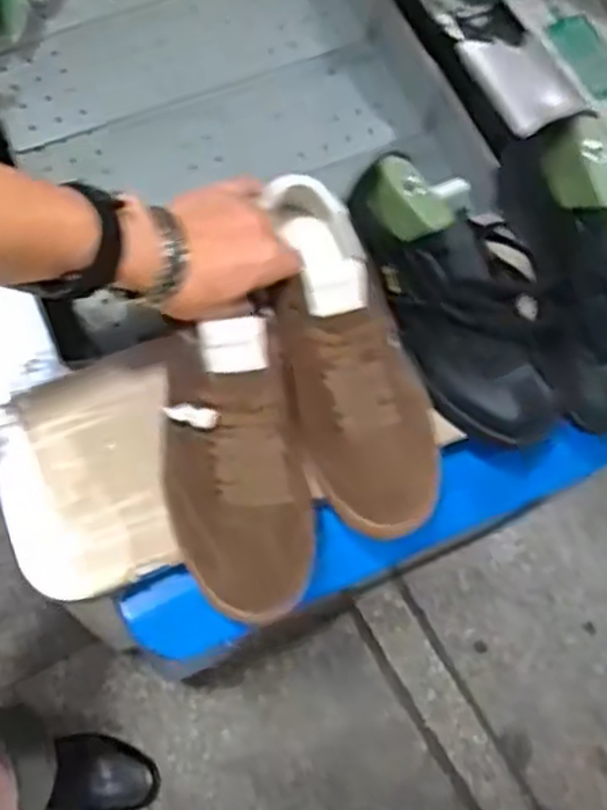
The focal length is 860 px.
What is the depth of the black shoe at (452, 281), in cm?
62.7
